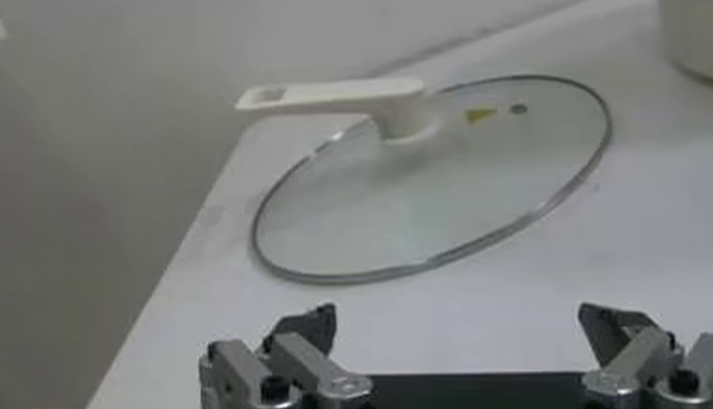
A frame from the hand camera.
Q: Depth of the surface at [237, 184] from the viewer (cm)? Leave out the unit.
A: 60.4
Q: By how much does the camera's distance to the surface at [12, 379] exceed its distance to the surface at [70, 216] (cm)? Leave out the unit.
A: 15.1
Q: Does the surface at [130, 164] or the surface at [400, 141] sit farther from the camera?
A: surface at [130, 164]
